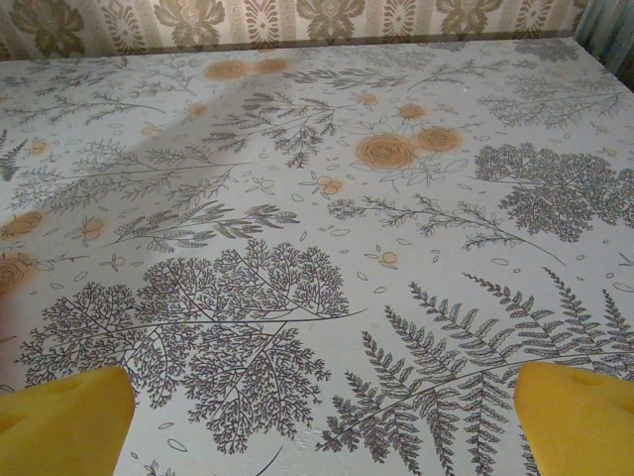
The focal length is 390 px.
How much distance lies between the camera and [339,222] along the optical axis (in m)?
0.228

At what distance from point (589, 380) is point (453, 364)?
0.097 metres

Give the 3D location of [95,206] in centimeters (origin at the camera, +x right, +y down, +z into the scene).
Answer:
(-14.1, -1.9, 24.1)

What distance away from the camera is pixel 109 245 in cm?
22.1

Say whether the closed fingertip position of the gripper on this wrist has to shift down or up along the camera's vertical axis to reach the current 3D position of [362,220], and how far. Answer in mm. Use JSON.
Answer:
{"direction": "up", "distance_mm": 46}

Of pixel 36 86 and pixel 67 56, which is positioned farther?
pixel 67 56

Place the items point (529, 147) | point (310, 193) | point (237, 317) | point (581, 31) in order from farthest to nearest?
point (581, 31)
point (529, 147)
point (310, 193)
point (237, 317)

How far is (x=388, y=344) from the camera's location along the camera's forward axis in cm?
17.8

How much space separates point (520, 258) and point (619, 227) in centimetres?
6.8

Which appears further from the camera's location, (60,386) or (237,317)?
(237,317)

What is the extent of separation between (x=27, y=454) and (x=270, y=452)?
0.343 feet

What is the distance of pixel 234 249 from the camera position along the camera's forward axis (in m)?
0.217

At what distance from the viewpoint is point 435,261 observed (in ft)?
0.684

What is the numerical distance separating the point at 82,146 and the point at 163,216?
0.109m

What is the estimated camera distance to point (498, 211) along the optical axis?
23.1 cm

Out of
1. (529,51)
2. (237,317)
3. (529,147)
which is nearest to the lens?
(237,317)

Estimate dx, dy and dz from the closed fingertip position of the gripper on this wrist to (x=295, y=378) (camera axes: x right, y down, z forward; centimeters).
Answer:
(-1.2, 2.6, 7.6)

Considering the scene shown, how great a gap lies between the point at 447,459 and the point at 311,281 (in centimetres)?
9.9

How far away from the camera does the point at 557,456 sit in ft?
0.262

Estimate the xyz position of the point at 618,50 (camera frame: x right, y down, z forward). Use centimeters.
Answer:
(29.7, -18.6, 38.0)

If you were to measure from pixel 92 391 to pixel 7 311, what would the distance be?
0.160 meters

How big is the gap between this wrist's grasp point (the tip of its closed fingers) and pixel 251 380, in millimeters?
86

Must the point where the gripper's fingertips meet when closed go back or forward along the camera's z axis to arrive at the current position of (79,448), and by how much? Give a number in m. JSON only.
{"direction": "back", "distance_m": 0.019}

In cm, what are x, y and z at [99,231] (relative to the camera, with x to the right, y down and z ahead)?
(-13.1, -0.4, 22.8)

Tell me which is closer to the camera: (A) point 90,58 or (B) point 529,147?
(B) point 529,147

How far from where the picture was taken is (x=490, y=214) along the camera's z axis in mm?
230

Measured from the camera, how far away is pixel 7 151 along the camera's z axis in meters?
0.282
